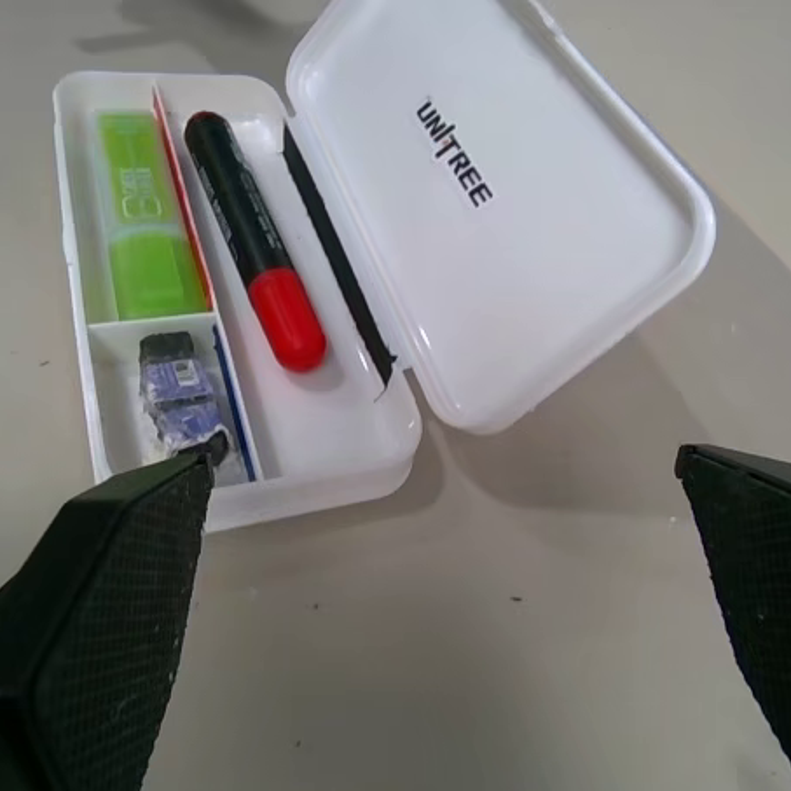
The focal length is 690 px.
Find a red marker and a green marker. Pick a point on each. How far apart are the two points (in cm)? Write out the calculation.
Red marker: pixel (283, 306), depth: about 20.8 cm
Green marker: pixel (154, 278), depth: about 20.4 cm
Gap across the image: about 3.9 cm
Depth gap = 20.8 - 20.4 = 0.4 cm
Distance = sqrt(gap across the image^2 + depth gap^2) = sqrt(3.9^2 + 0.4^2) = 3.9 cm
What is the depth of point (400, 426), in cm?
20.1
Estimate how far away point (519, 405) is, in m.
0.179
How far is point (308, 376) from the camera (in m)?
0.213
